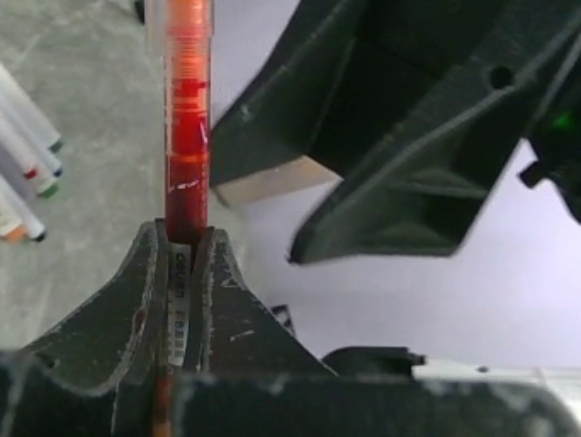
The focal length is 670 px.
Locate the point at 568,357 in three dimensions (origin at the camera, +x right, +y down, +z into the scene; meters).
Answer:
(0.283, 0.141, 0.729)

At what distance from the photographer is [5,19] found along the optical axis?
14.39 inches

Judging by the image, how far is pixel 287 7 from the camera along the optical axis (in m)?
0.748

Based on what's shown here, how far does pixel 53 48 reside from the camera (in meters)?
0.413

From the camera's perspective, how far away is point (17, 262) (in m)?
0.329

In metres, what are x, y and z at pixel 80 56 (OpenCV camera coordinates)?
(-0.147, -0.113, 0.449)

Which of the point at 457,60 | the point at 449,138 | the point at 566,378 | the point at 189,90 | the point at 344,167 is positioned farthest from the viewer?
the point at 566,378

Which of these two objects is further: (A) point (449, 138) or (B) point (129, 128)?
(B) point (129, 128)

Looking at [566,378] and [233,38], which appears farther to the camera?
[233,38]

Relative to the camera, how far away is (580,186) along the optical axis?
313 millimetres

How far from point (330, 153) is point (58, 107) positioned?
21.9cm

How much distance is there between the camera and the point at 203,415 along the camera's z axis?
3.3 cm

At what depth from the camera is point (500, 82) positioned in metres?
0.205

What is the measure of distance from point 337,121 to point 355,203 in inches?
3.00

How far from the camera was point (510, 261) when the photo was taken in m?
0.732

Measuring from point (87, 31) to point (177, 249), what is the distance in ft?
1.271

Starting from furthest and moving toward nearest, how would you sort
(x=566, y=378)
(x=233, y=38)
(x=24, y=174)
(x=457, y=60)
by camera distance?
1. (x=233, y=38)
2. (x=566, y=378)
3. (x=24, y=174)
4. (x=457, y=60)

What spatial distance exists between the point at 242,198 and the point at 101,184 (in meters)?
0.249

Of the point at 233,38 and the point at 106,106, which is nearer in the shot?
the point at 106,106

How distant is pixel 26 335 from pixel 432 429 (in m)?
0.323

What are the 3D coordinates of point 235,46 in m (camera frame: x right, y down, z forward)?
(-0.065, -0.202, 0.766)

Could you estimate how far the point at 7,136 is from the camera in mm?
322

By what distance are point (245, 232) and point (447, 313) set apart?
0.236 meters
